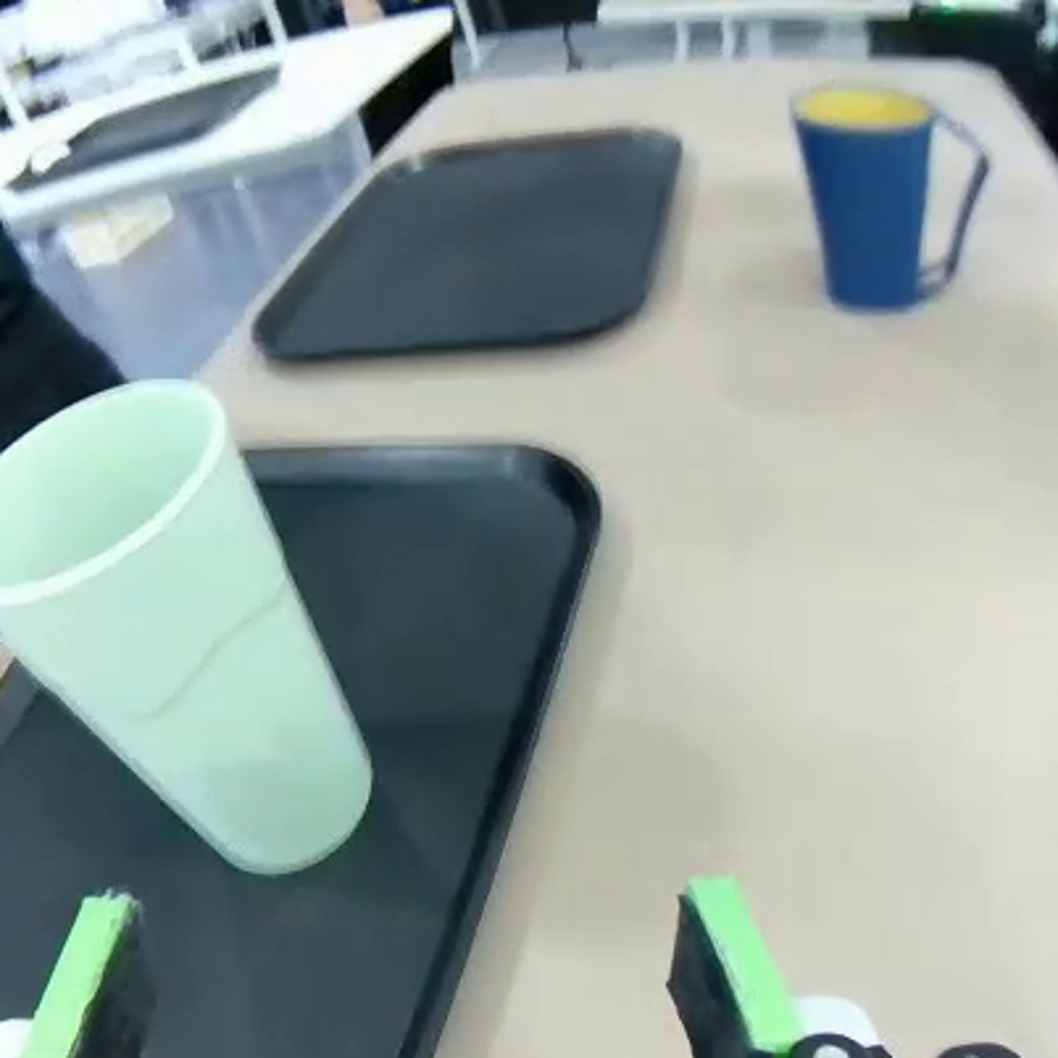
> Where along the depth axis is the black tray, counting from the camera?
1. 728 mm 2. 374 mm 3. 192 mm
2.
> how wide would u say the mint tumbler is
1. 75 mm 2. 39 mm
1.
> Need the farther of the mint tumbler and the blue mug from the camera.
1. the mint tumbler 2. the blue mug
2.
